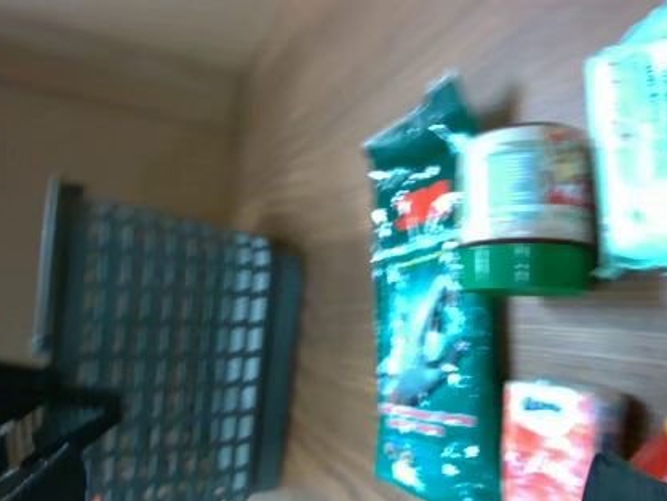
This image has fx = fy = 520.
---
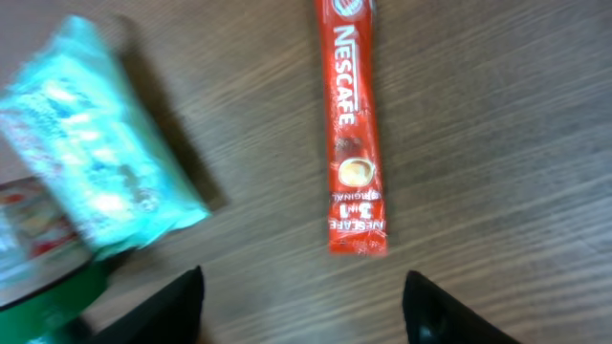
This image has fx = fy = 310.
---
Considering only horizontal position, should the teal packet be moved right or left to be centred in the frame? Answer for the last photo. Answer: Right
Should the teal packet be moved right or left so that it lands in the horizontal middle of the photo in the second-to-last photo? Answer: Left
